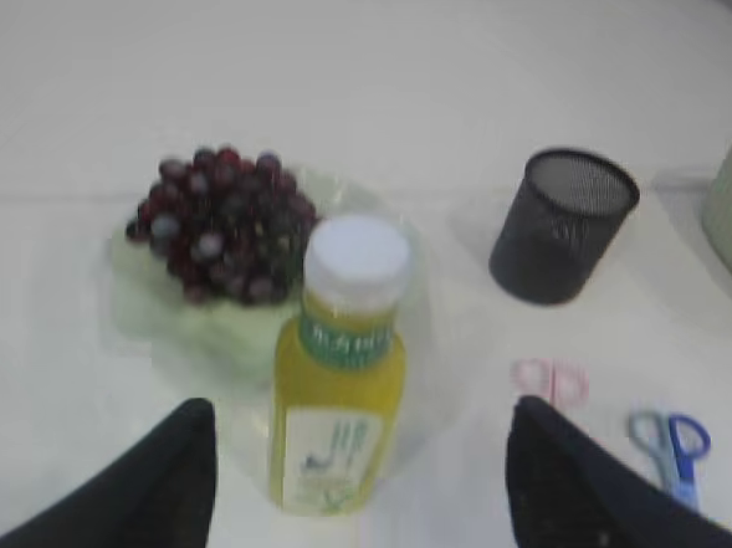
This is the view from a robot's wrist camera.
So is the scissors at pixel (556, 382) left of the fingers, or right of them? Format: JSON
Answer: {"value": "right"}
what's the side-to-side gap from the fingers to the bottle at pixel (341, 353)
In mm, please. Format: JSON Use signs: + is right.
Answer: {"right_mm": -7}
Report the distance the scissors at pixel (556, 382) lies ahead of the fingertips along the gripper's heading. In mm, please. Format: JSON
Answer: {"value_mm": 285}
